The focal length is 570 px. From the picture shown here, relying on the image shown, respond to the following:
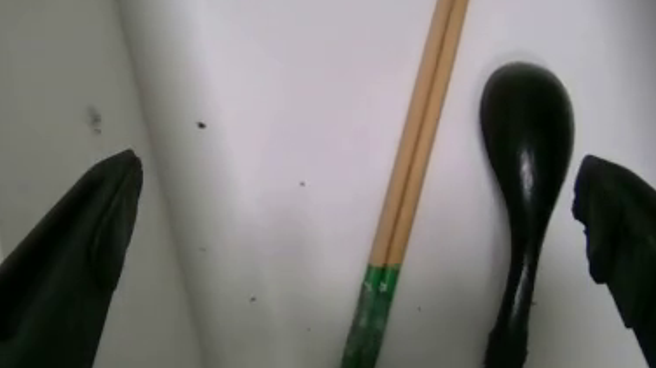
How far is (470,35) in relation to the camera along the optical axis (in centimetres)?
22.9

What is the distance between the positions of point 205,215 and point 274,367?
7.1cm

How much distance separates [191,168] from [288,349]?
8.8cm

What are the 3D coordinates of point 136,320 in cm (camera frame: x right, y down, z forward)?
(-6.4, 4.5, 18.7)

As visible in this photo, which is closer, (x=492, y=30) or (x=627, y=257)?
(x=627, y=257)

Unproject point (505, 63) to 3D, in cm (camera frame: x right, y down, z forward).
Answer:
(7.0, -4.8, 22.8)

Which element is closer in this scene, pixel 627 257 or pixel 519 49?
pixel 627 257

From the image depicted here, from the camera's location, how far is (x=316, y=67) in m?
0.238

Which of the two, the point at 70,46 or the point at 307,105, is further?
the point at 307,105

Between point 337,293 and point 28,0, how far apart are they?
0.154m

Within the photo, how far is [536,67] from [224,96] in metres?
0.128

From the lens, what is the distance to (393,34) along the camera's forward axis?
0.766ft

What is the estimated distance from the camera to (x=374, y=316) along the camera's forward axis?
233 millimetres

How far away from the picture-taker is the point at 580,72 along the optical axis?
22.5 centimetres

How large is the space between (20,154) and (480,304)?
174 mm

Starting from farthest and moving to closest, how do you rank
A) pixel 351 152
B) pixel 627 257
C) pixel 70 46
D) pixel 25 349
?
1. pixel 351 152
2. pixel 70 46
3. pixel 627 257
4. pixel 25 349

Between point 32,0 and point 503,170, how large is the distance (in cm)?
17.3

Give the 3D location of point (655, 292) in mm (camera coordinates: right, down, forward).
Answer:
(53, 18, 93)

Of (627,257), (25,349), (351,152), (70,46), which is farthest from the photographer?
(351,152)

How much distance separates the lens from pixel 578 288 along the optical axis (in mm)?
225

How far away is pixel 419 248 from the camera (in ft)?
0.764

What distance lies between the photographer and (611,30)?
22.4 cm

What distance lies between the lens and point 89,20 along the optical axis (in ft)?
0.678
